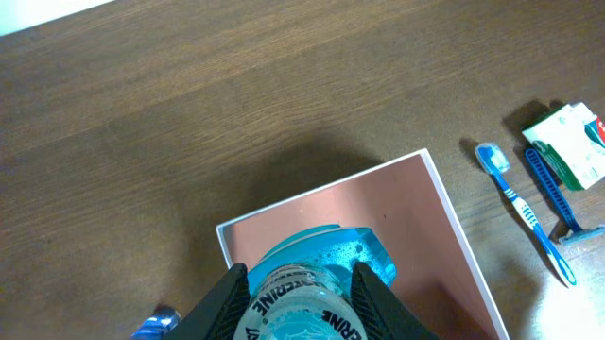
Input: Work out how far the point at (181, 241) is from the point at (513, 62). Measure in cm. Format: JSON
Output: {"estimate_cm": 45}
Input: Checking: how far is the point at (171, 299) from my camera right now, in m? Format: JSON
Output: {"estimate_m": 0.33}
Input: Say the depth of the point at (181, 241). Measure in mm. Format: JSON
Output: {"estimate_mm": 335}
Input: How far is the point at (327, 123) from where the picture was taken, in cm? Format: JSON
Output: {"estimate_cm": 36}
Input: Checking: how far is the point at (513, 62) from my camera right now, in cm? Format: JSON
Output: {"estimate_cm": 38}
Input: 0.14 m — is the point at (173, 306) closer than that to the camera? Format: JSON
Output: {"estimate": false}
